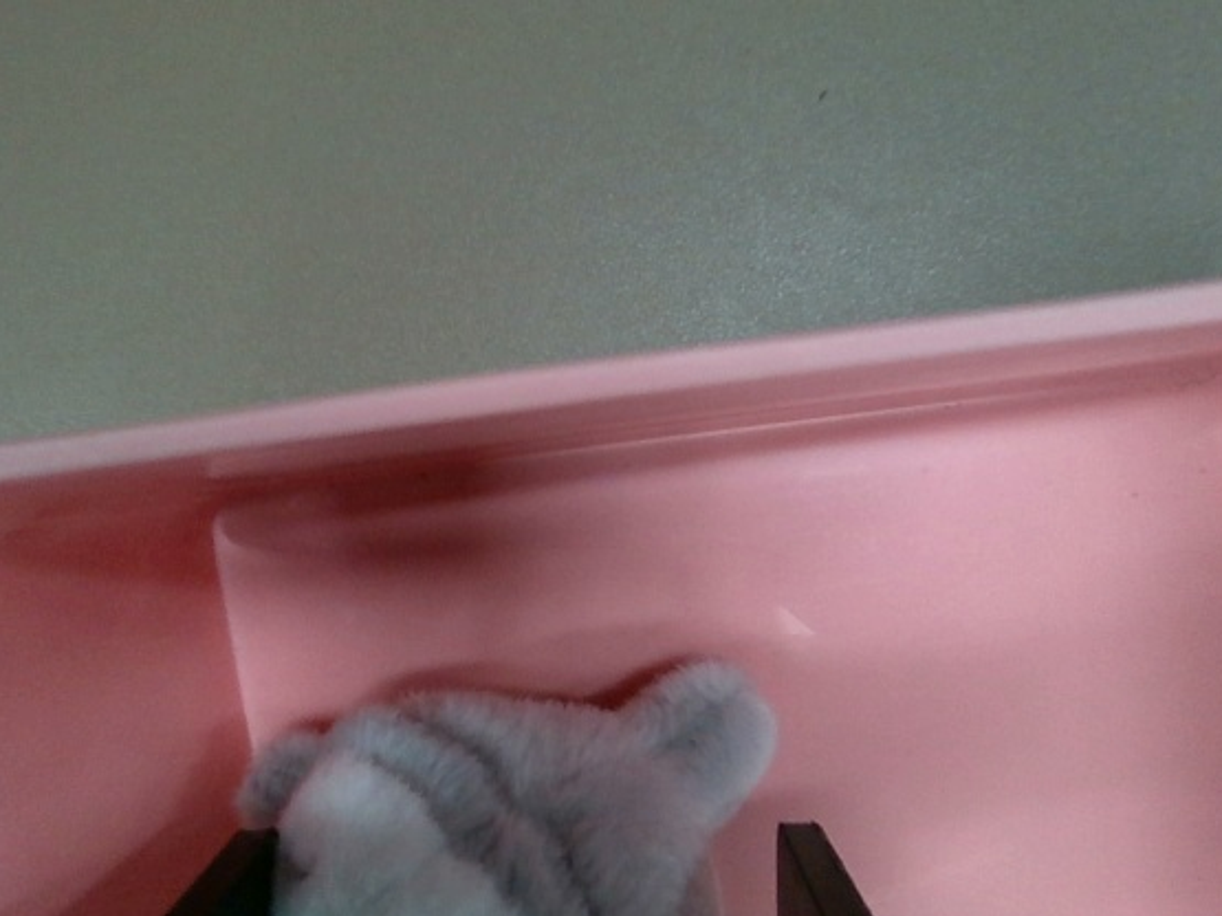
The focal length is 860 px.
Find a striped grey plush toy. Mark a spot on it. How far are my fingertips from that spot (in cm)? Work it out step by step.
Where the fingertips would meet: pixel (530, 842), depth: about 16.4 cm
Striped grey plush toy: pixel (503, 870), depth: about 14.8 cm
Ahead = object depth - fingertip depth = 14.8 - 16.4 = -1.6 cm
Right of the fingertips: about -0.4 cm
Down from the fingertips: about -0.1 cm
Straight-line distance = sqrt(ahead^2 + right^2 + down^2) = sqrt((-1.6)^2 + (-0.4)^2 + (-0.1)^2) = 1.7 cm
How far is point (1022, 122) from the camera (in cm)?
16.7
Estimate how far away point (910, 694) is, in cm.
18.2
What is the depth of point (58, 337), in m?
0.181
